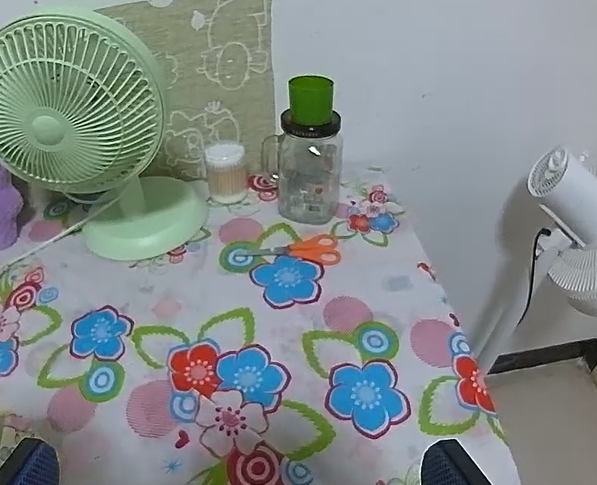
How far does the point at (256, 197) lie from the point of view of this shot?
661mm
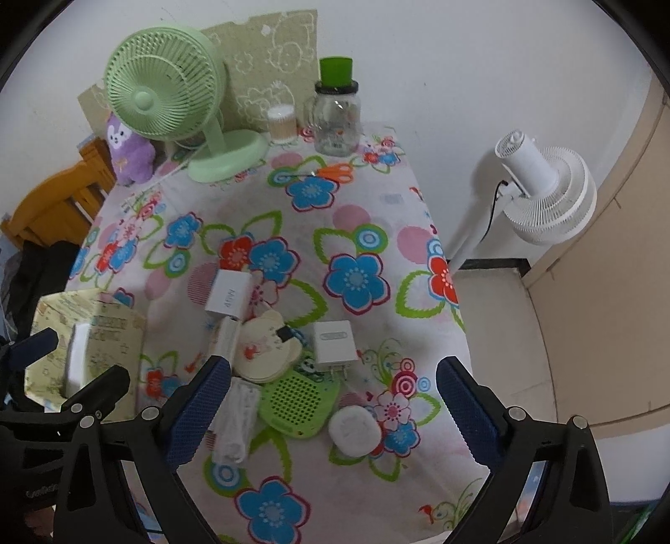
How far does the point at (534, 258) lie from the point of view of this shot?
1050mm
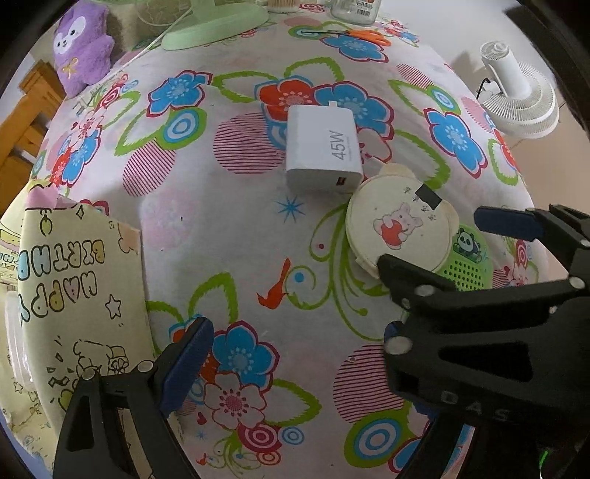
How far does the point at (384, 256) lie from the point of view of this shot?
112mm
